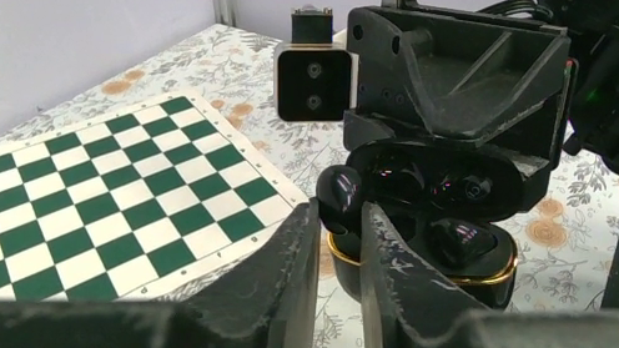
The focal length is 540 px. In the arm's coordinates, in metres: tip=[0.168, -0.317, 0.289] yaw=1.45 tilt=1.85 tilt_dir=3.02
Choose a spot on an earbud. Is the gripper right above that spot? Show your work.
Earbud: at (341, 193)
Spot straight below the gripper: (337, 216)
Error right in the image: about 0.001 m
Error up in the image: about -0.005 m, after correcting for the viewing angle (in raw pixels, the point is above the landing spot)
Image right, in the arm's axes = (cos(yaw), sin(yaw)) = (cos(1.45), sin(1.45)) = (0.121, 0.993)
Image up, in the arm's axes = (-sin(yaw), cos(yaw)) = (-0.993, 0.121)
Move = error right * image right + error up * image up = 0.001 * (0.121, 0.993) + (-0.005) * (-0.993, 0.121) = (0.005, 0.000) m
New position = tip + move = (0.168, -0.317) + (0.005, 0.000) = (0.173, -0.317) m
Length of the move = sqrt(0.005^2 + 0.000^2) = 0.005 m
Lined up (within 0.02 m)? 0.005 < 0.02, so yes
